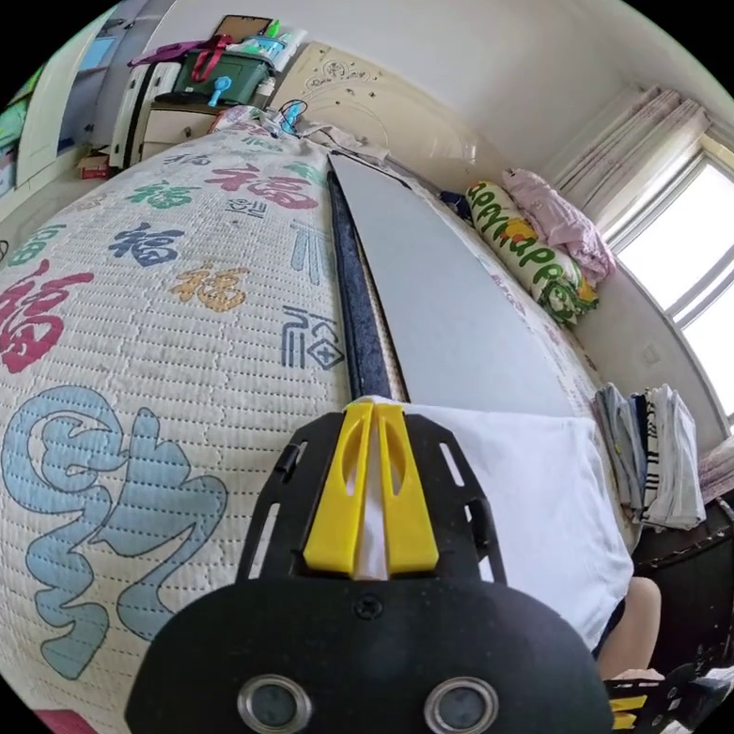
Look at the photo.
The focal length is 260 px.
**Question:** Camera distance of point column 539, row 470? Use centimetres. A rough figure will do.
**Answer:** The depth is 32cm.

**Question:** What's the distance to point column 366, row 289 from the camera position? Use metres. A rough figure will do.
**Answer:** The camera is 0.41m from point column 366, row 289.

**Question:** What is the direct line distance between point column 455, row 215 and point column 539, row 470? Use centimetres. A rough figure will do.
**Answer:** They're about 217cm apart.

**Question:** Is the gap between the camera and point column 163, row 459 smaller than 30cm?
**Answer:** yes

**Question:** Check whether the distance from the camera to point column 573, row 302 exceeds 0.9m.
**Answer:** yes

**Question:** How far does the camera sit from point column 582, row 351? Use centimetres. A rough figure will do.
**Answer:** The camera is 166cm from point column 582, row 351.

